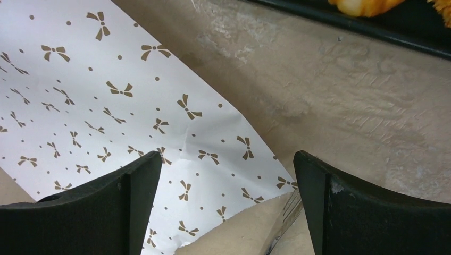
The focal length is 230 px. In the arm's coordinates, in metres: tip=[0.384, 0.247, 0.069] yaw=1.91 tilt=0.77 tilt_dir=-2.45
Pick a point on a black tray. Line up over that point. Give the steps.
Black tray: at (409, 26)
Spot straight below the gripper: (229, 153)
Gap right in the picture ≈ 0.103 m
Gap up in the picture ≈ 0.079 m
Picture right, in the arm's axes = (cos(yaw), sin(yaw)) = (cos(1.91), sin(1.91)) = (-0.333, 0.943)
Picture up, in the arm's axes = (-sin(yaw), cos(yaw)) = (-0.943, -0.333)
Move = gap right * picture right + gap up * picture up = 0.103 * (-0.333, 0.943) + 0.079 * (-0.943, -0.333) = (-0.109, 0.071) m
Goal = tip + move = (0.384, 0.247) + (-0.109, 0.071) = (0.275, 0.318) m
Length of the move = sqrt((-0.109)^2 + 0.071^2) = 0.130 m
Lined up before moving (within 0.02 m)? 0.130 >= 0.02, so no
